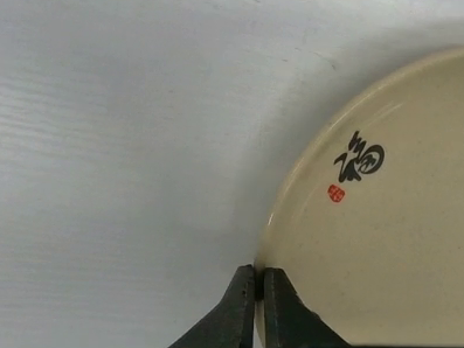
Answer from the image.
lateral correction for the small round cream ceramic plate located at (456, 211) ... Right.
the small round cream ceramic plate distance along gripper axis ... 0.031 m.
